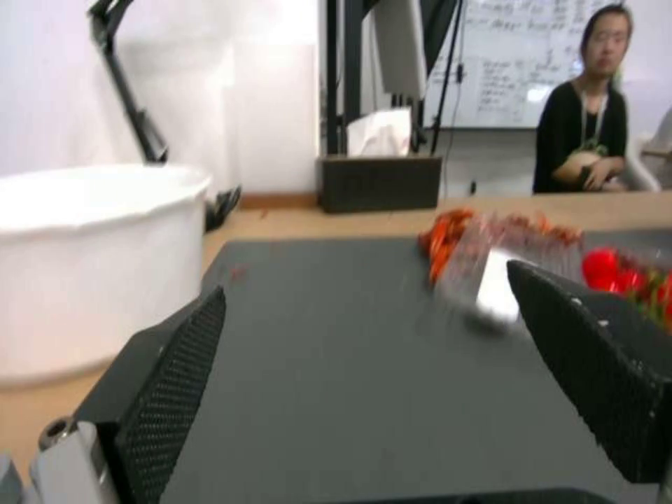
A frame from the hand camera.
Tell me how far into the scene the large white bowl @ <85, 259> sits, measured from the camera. around 22.5 centimeters
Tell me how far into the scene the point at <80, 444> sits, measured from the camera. around 6.4 centimeters
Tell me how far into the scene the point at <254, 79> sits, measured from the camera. around 62.5 centimeters
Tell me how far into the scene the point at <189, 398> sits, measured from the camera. around 9.5 centimeters
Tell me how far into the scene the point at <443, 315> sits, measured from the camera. around 31.6 centimeters
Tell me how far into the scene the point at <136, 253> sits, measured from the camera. around 24.9 centimeters
